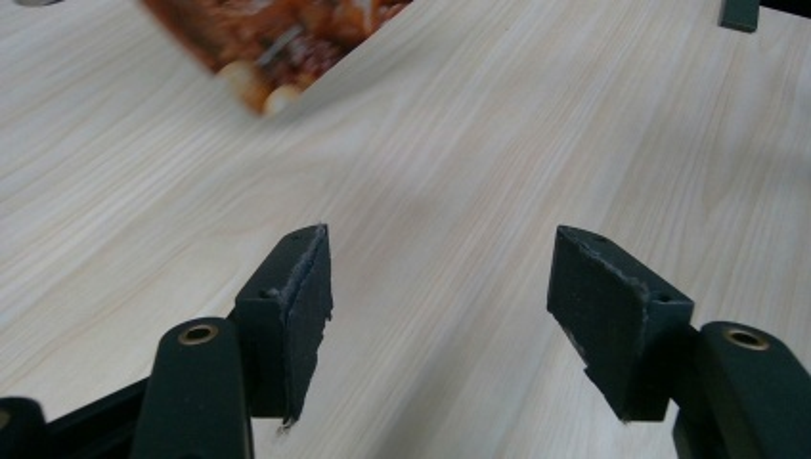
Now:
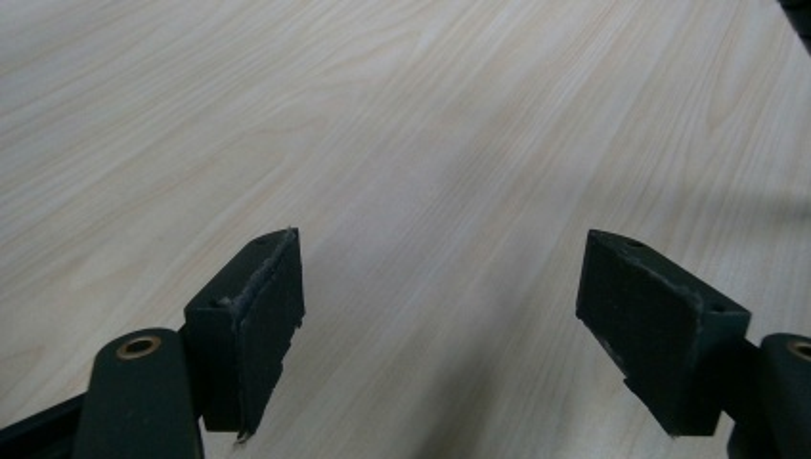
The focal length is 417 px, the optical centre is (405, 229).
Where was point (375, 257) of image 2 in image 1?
[337, 392]
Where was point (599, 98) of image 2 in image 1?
[585, 176]
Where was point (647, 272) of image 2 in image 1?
on the gripper
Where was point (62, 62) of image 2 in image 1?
[3, 146]
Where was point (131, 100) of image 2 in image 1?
[76, 193]
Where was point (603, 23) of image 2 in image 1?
[590, 79]
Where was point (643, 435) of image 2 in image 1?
out of view
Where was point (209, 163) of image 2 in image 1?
[159, 274]
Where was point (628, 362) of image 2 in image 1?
on the gripper
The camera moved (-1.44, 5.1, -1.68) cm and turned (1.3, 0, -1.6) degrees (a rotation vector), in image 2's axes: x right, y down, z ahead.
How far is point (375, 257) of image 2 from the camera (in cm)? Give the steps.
Same point in image 1: (337, 392)
Lens distortion: small
Without the rotation = (337, 392) rotated by (-1.3, 0, 1.6) degrees = (332, 401)
Parallax in y = 401 - 257 = 144 px
Pixels from centre = 401 - 229 = 172 px
Depth = (focal length × move down - pixels from centre × move ahead) / parallax = (417 × 5.1 - 172 × (-1.68)) / 144 = (2126.7 - (-288.96)) / 144 = 2415.66 / 144 = 16.8 cm
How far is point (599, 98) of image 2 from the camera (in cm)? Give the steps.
Same point in image 1: (585, 176)
Lens distortion: small
Without the rotation = (585, 176) rotated by (-1.3, 0, 1.6) degrees = (586, 191)
Parallax in y = 191 - 98 = 93 px
Pixels from centre = 191 - 229 = -38 px
Depth = (focal length × move down - pixels from centre × move ahead) / parallax = (417 × 5.1 - (-38) × (-1.68)) / 93 = (2126.7 - 63.84) / 93 = 2062.86 / 93 = 22.2 cm
